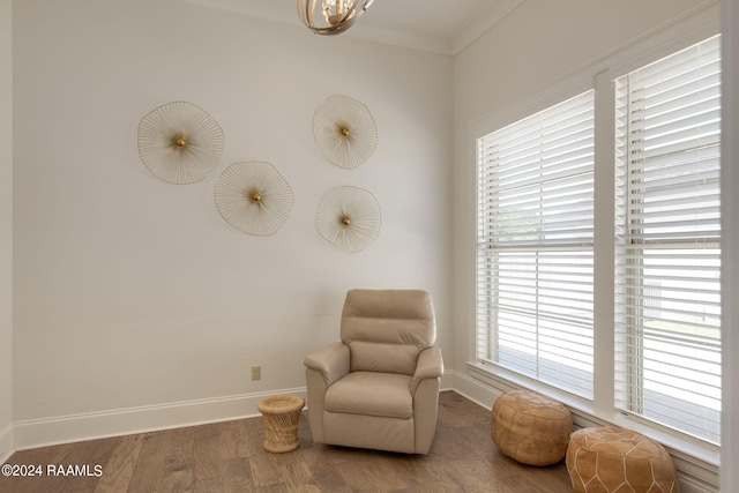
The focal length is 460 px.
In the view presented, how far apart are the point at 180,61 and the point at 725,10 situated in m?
3.47

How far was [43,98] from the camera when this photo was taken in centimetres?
292

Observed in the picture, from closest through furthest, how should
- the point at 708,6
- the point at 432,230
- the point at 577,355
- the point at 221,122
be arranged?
the point at 708,6 < the point at 577,355 < the point at 221,122 < the point at 432,230

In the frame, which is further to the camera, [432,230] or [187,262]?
[432,230]

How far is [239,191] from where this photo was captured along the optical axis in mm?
3357

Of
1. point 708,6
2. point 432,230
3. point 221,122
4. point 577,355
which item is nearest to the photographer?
point 708,6

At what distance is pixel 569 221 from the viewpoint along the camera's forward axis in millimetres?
2844

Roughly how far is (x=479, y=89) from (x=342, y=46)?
1.16 metres

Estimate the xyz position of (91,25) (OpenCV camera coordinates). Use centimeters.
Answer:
(-184, -146, 302)

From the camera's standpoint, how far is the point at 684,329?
7.22 ft

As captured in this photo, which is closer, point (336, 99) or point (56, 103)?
point (56, 103)

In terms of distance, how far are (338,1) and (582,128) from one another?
1.71m

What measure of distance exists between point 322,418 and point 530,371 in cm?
150

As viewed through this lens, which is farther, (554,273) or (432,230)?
(432,230)

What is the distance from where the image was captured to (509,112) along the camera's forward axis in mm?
3336

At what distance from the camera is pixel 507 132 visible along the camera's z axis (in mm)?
3443

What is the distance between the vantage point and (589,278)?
2.74 m

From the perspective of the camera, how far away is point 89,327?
3.01m

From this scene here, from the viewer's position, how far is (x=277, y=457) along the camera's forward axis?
2711mm

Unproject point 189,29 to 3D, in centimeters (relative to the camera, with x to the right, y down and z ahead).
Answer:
(-128, -154, 325)

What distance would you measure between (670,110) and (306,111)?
7.88 ft

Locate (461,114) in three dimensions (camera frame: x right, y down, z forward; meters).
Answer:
(0.79, -1.14, 3.95)

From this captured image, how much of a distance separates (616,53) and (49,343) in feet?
12.5
